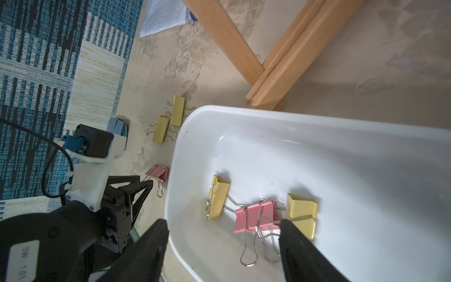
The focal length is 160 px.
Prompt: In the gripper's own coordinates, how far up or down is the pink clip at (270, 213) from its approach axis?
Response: 0.056 m down

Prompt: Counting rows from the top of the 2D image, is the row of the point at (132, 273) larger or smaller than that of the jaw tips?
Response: Larger

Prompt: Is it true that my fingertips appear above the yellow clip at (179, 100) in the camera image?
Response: No

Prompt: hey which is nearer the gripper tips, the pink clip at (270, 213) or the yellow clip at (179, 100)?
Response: The pink clip

